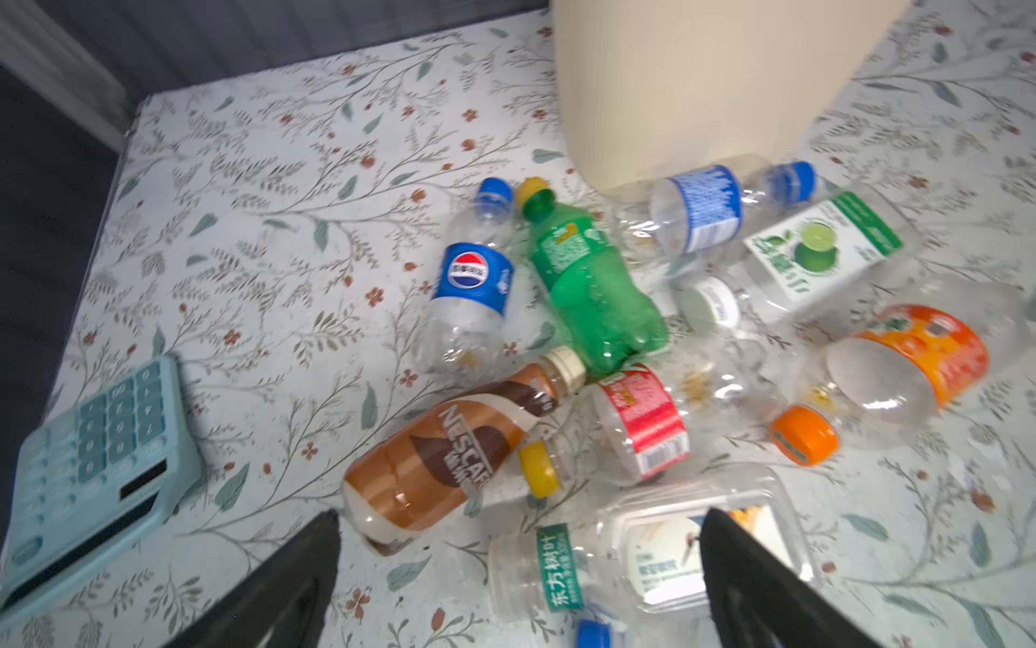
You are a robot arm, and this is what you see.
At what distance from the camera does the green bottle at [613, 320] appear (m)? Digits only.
0.232
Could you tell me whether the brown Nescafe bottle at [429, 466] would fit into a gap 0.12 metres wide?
yes
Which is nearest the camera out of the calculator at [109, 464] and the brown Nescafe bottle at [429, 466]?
brown Nescafe bottle
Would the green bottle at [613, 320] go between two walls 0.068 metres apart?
yes
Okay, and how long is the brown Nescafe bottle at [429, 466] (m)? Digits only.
0.162
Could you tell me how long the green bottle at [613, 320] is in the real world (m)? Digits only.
0.154
